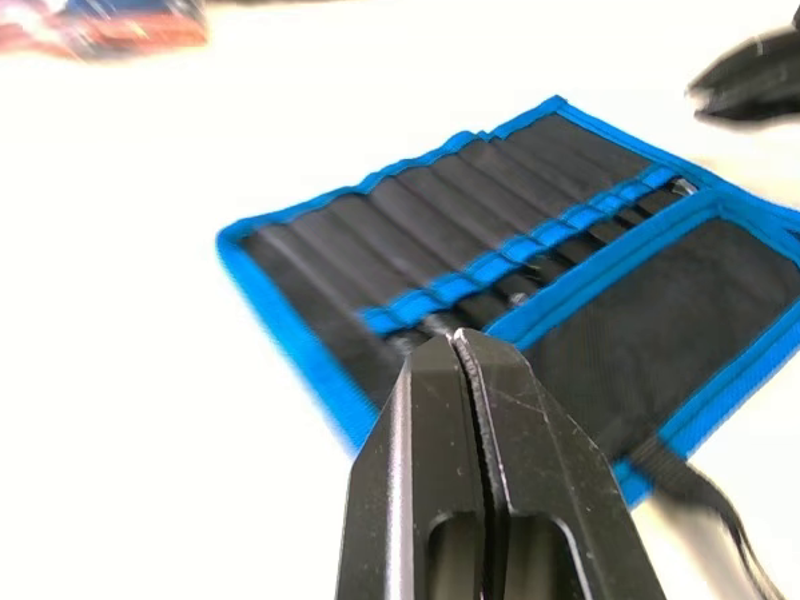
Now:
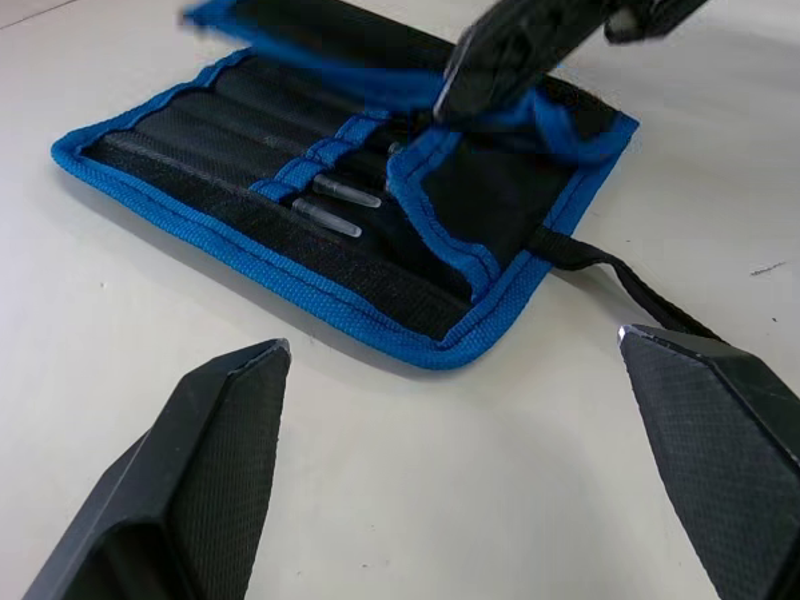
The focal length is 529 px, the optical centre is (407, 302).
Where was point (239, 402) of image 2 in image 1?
on the gripper
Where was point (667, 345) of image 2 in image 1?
on the gripper
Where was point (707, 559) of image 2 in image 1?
on the gripper
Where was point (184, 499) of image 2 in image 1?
on the gripper
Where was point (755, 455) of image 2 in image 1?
on the gripper
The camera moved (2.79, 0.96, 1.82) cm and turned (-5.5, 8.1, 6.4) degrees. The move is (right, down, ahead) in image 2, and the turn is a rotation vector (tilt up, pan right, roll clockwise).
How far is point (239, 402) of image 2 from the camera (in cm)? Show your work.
Same point in image 1: it moves with the camera, so can't triangulate
Depth by eye ≈ 7.5 cm
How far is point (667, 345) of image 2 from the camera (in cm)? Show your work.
Same point in image 1: it moves with the camera, so can't triangulate
Depth by eye ≈ 8.5 cm
